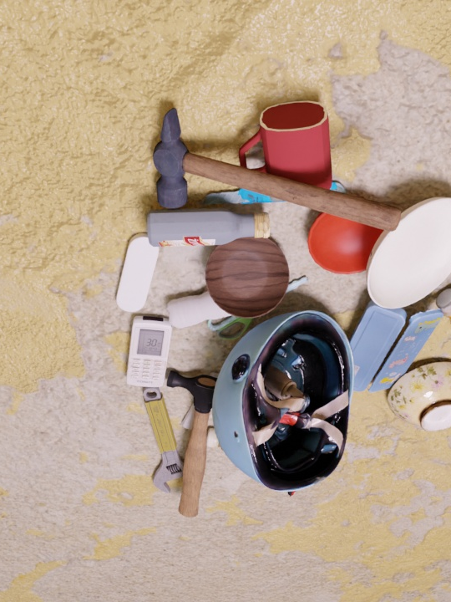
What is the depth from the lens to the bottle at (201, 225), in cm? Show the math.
Edge pixels: (146, 227), (269, 227)
Real size across the view ≈ 16.5 cm
Size in pixels = 269 - 146 = 123 px
Focal length ≈ 770 px
Depth = focal length * real size / size in pixels = 770 * 16.5 / 123 = 103.3 cm
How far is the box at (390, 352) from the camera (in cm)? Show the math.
Edge pixels: (353, 389), (441, 310)
Real size across the view ≈ 18.4 cm
Size in pixels = sqrt((441 - 353)^2 + (389 - 310)^2) = 118 px
Depth = focal length * real size / size in pixels = 770 * 18.4 / 118 = 120.1 cm
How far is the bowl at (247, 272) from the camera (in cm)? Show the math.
Edge pixels: (205, 277), (289, 277)
Real size across the view ≈ 11.9 cm
Size in pixels = 289 - 205 = 84 px
Depth = focal length * real size / size in pixels = 770 * 11.9 / 84 = 109.1 cm
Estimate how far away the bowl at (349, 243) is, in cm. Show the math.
Edge pixels: (307, 236), (370, 255)
Real size across the view ≈ 9.2 cm
Size in pixels = sqrt((370 - 307)^2 + (255 - 236)^2) = 66 px
Depth = focal length * real size / size in pixels = 770 * 9.2 / 66 = 107.3 cm
